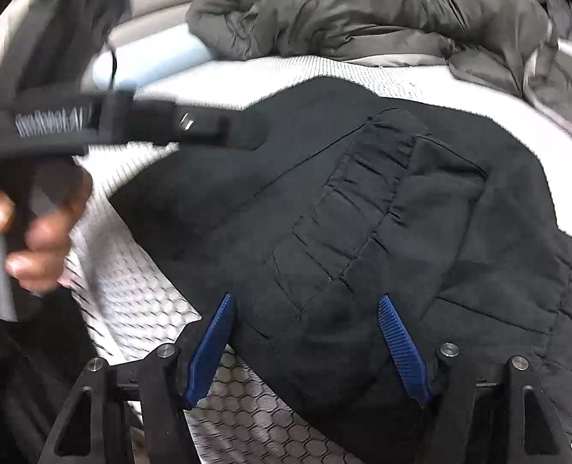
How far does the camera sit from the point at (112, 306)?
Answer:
0.149m.
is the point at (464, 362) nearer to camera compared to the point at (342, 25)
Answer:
Yes.
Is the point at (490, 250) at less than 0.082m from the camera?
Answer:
No.
